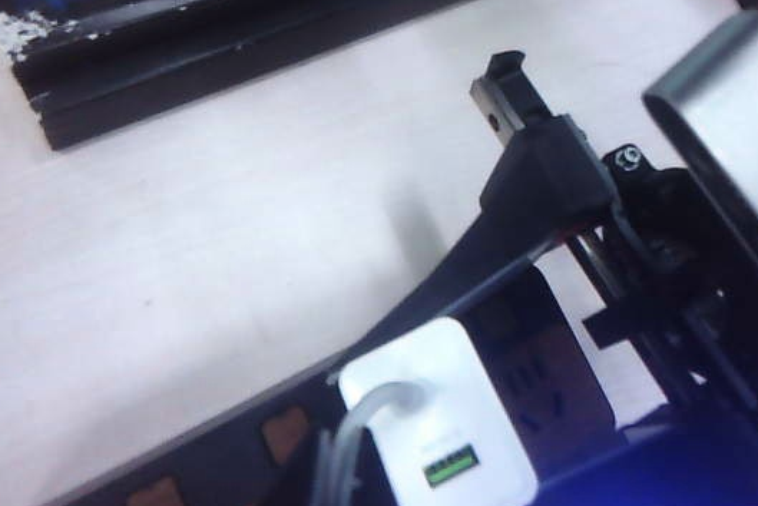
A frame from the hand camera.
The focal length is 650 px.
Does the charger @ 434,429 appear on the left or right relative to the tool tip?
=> right
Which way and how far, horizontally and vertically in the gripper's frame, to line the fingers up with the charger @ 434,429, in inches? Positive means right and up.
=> [0.6, -1.7]
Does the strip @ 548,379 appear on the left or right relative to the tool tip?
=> right
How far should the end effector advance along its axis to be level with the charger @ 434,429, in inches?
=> 1.4
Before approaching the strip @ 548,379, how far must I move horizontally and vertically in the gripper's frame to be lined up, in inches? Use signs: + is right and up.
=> [2.4, -4.0]
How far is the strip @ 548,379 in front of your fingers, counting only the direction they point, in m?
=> 0.108
